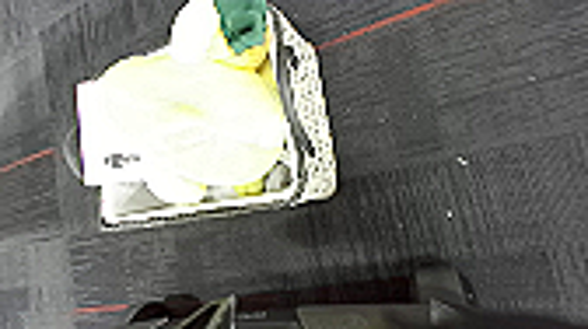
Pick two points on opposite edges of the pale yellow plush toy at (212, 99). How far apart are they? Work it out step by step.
Actual span ≈ 20.4 cm
Endpoints: (111, 116), (273, 89)
Span in the image = √((273 − 111)² + (116 − 89)²) = 164 px
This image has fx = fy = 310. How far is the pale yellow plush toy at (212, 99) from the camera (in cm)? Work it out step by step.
Depth = focal length × actual span / span in the image = 310 × 20.4 / 164 = 38.6 cm
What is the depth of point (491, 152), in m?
0.461
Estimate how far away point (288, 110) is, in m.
0.385
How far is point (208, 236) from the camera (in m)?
0.659
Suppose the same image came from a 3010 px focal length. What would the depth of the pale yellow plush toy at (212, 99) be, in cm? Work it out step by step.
Depth = focal length × actual span / span in the image = 3010 × 20.4 / 164 = 374.4 cm
